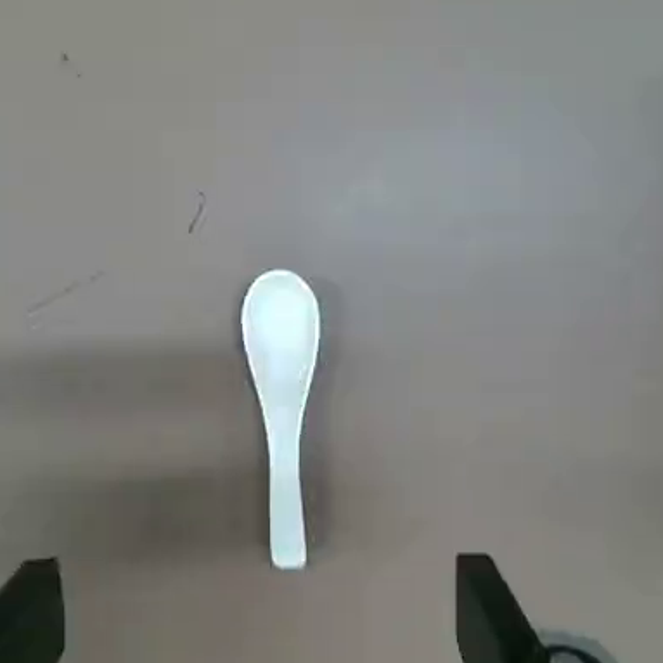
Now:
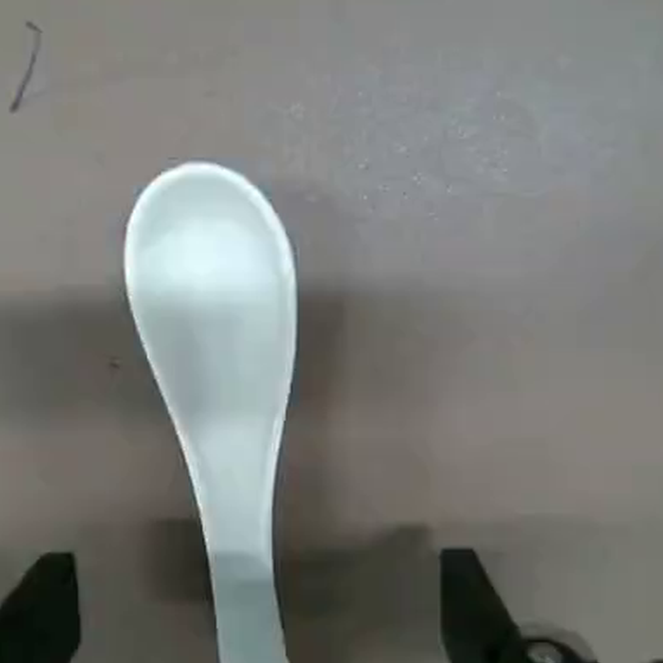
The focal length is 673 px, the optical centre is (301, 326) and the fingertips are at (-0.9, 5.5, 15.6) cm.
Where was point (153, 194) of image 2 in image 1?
[258, 284]
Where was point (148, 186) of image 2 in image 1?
[256, 279]
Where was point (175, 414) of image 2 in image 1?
[260, 394]
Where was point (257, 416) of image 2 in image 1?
[297, 398]
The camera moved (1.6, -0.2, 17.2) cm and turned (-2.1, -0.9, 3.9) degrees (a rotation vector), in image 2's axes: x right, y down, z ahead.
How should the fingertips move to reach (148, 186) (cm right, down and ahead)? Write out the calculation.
Match in image 1: (256, 279)
Lens distortion: small
With the camera's turn undone = (256, 279) rotated by (2.1, 0.9, -3.9) degrees = (263, 257)
Parallax in x = 263 − 148 = 115 px
Pixels from centre = 263 − 301 = -38 px
Depth = (focal length × move right − pixels from centre × move ahead) ÷ parallax = (673 × 1.6 − (-38) × 17.2) ÷ 115 = (1076.8 − (-653.6)) ÷ 115 = 1730.4 ÷ 115 = 15.0 cm
Right of the camera = (x − centre x) × depth ÷ focal length = (148 − 301) × 15.0 ÷ 673 = -3.4 cm
Down from the camera = (y − centre y) × depth ÷ focal length = (186 − 326) × 15.0 ÷ 673 = -3.1 cm
Offset = (right, down, depth) − fingertips = (-3.4, -3.1, 15.0) − (-0.9, 5.5, 15.6) = (-2.5, -8.6, -0.6) cm
Between the fingers? no
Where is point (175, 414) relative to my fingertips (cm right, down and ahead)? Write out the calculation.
Match in image 1: (260, 394)
Lens distortion: small
With the camera's turn undone = (260, 394) rotated by (2.1, 0.9, -3.9) degrees = (275, 371)
Parallax in x = 275 − 175 = 100 px
Pixels from centre = 275 − 301 = -26 px
Depth = (focal length × move right − pixels from centre × move ahead) ÷ parallax = (673 × 1.6 − (-26) × 17.2) ÷ 100 = (1076.8 − (-447.2)) ÷ 100 = 1524 ÷ 100 = 15.2 cm
Right of the camera = (x − centre x) × depth ÷ focal length = (175 − 301) × 15.2 ÷ 673 = -2.8 cm
Down from the camera = (y − centre y) × depth ÷ focal length = (414 − 326) × 15.2 ÷ 673 = 2.0 cm
Offset = (right, down, depth) − fingertips = (-2.8, 2.0, 15.2) − (-0.9, 5.5, 15.6) = (-1.9, -3.5, -0.4) cm
Between the fingers? no
